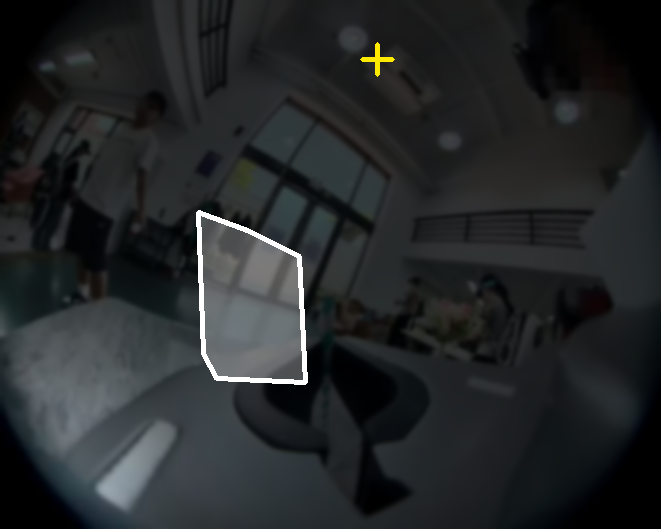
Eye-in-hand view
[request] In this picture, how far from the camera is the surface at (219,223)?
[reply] 209 cm
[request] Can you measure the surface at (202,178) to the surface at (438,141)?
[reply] 537 cm
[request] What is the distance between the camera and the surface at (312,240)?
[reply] 327 cm
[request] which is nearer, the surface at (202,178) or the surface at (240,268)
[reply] the surface at (202,178)
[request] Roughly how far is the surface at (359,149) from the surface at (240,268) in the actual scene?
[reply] 397 cm
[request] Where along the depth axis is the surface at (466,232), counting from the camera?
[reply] 294 cm
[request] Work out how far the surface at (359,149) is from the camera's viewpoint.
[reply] 345 cm
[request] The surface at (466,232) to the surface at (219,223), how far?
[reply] 500 cm
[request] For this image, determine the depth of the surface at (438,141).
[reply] 300 cm
